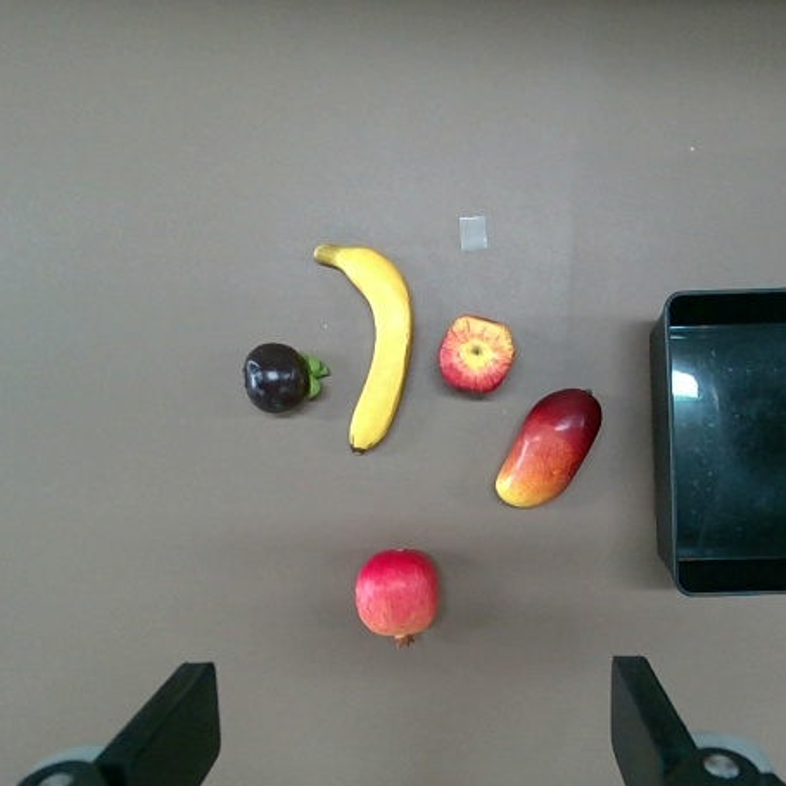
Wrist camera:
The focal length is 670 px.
Along the approach direction, how far is the apple past the fingertips? Reply in plain English.
Roughly 16.2 in ahead of the tips.
How far must I translate sideways so my jaws align with the apple? Reply in plain English.
0.9 in to the right, approximately.
How far forward until the jaws are level with the box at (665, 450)? Reply in plain English.
Close to 15.8 in.
Give me the in-plane correction for aiming the gripper at the box. Reply in plain English.
Needs 7.2 in to the right and 0.1 in up to point at the box.
Robot, how far up or down in your own frame do you need to shift to line up with the apple? Reply in plain English.
3.3 in up in the wrist view.
